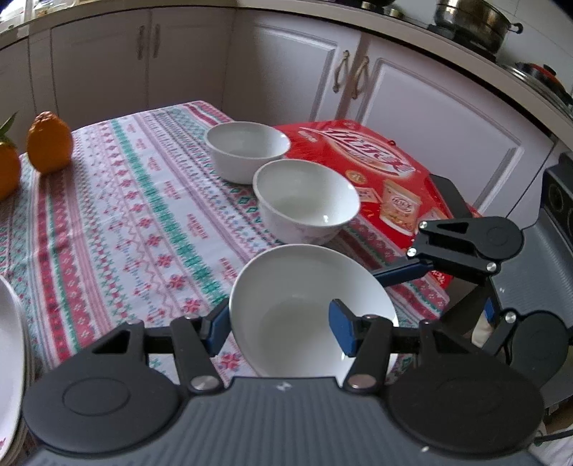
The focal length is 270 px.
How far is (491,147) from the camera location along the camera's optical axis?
47.7 centimetres

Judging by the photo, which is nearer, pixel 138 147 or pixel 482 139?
pixel 138 147

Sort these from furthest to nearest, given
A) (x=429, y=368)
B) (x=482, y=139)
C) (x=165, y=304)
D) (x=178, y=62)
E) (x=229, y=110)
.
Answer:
(x=229, y=110) > (x=178, y=62) > (x=482, y=139) > (x=165, y=304) > (x=429, y=368)

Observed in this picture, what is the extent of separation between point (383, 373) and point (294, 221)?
17.5 cm

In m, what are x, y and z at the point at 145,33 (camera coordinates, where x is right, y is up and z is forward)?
(-0.504, 0.756, 0.650)

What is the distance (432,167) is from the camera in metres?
0.627

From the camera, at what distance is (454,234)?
0.554 ft

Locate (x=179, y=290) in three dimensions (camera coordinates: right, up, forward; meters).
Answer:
(-0.091, -0.043, 0.219)

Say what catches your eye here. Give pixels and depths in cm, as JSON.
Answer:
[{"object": "dark phone", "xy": [451, 197], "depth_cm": 46.4}, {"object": "shallow white bowl", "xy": [304, 308], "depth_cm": 18.7}, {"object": "patterned tablecloth", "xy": [125, 215], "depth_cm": 25.9}, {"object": "red carton", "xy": [376, 161], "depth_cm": 49.2}]

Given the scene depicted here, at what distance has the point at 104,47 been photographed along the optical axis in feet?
1.901

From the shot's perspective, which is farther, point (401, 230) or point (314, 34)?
point (314, 34)

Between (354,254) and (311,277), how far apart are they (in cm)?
11.6

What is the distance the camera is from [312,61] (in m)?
0.715

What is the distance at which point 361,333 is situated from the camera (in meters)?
0.105

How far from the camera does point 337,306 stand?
132 mm

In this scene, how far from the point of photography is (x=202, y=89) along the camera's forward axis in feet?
3.323

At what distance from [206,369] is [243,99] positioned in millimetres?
1173

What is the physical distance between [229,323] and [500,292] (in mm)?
162
